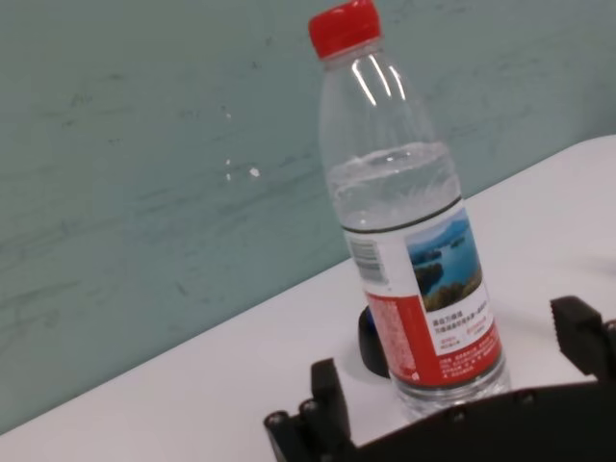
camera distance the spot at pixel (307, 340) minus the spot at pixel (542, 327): 0.086m
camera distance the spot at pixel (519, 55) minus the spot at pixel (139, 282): 0.174m
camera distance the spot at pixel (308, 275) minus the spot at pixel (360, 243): 0.317m
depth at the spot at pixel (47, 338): 0.493m
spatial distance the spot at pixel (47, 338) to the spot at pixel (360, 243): 0.333m
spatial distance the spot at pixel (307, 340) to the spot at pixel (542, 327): 0.181m
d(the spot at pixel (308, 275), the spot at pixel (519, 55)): 0.371m
